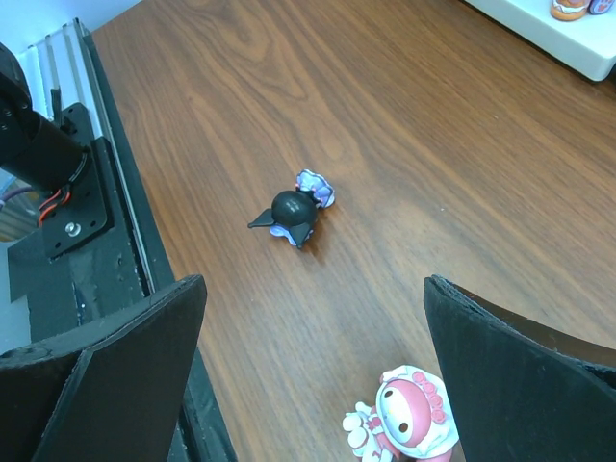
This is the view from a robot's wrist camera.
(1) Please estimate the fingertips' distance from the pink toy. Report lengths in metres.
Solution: 0.103 m.
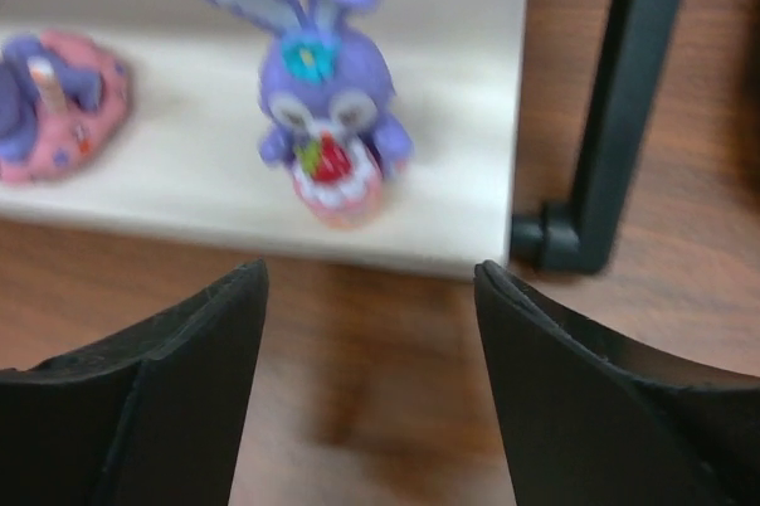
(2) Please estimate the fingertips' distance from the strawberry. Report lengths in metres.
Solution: 0.036 m.
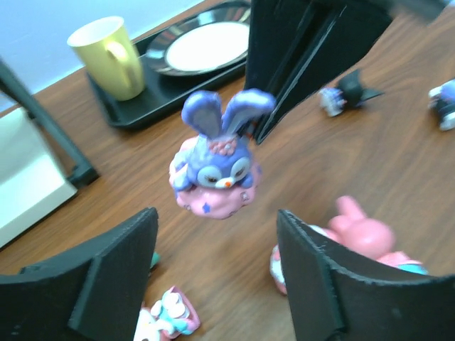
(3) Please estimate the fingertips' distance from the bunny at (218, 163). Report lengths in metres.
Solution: 0.031 m.
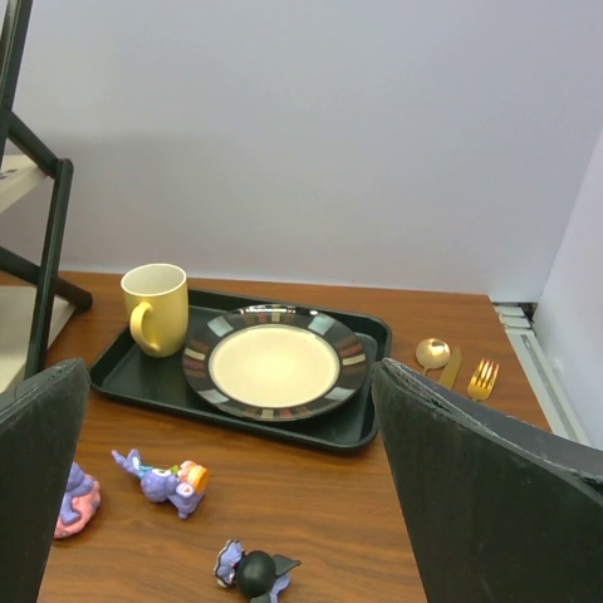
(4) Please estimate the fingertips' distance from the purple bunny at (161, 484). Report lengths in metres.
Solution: 0.332 m.
